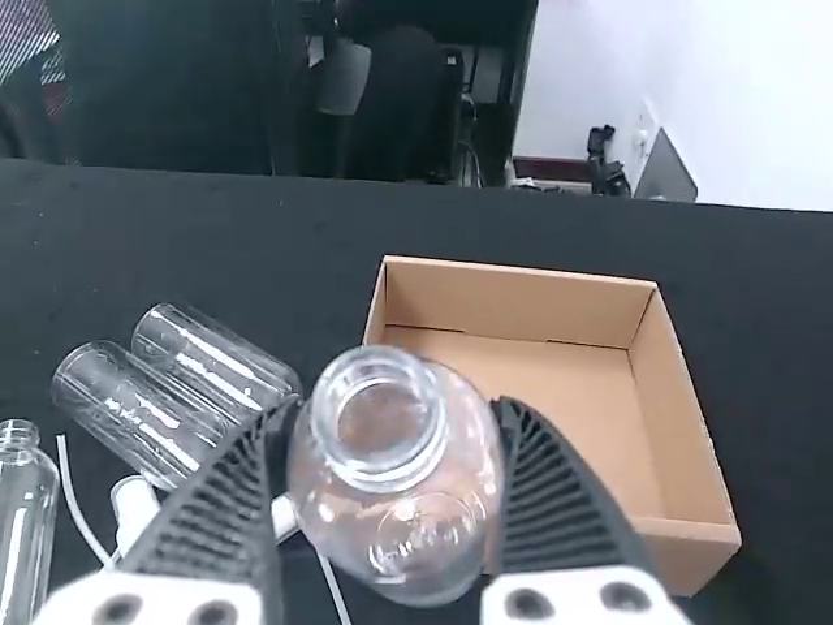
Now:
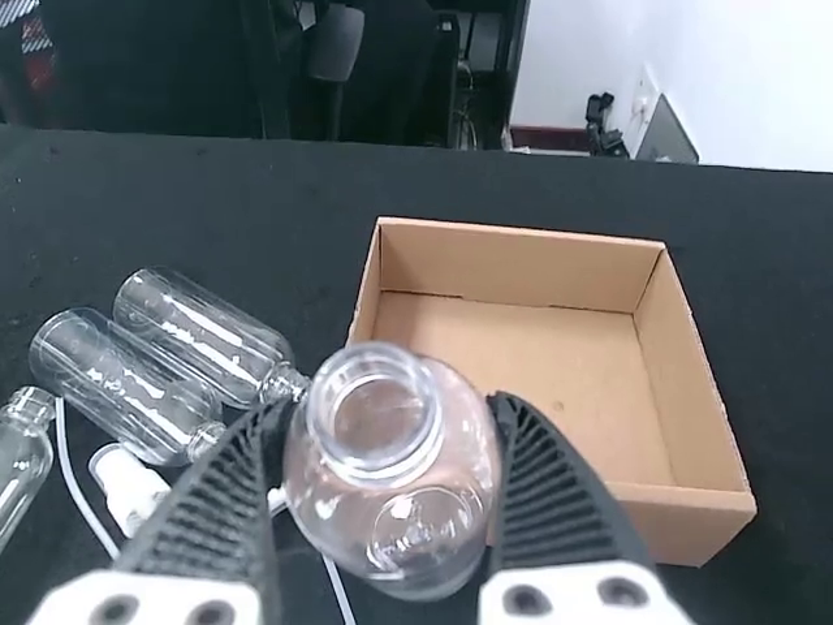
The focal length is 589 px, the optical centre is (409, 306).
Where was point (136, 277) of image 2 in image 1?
[153, 312]
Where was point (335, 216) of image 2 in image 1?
[342, 252]
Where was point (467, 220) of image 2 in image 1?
[469, 257]
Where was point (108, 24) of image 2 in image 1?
[125, 61]
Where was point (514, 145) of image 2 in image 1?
[517, 175]
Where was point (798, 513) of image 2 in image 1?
[785, 545]
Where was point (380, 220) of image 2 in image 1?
[386, 258]
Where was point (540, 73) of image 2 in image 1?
[542, 106]
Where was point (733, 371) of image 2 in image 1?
[723, 406]
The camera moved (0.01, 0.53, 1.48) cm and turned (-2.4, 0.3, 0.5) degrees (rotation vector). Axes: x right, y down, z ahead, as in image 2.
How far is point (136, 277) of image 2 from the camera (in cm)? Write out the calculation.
Match in image 1: (153, 312)
Lens distortion: small
Corrected for the turn = (153, 312) rotated by (2.4, -0.3, -0.5) degrees = (149, 290)
Shift in x = 149 − 136 = 13 px
Pixels from centre = 149 − 409 = -260 px
Depth = (focal length × move right − pixels from centre × move ahead) ÷ shift = (589 × 0.01 − (-260) × 1.48) ÷ 13 = (5.89 − (-384.8)) ÷ 13 = 390.69 ÷ 13 = 30.1 cm
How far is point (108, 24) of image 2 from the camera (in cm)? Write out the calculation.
Match in image 1: (125, 61)
Lens distortion: small
Corrected for the turn = (125, 61) rotated by (2.4, -0.3, -0.5) degrees = (114, 33)
Shift in y = 33 − 24 = 9 px, too small to triangulate
Depth ≈ 73.0 cm
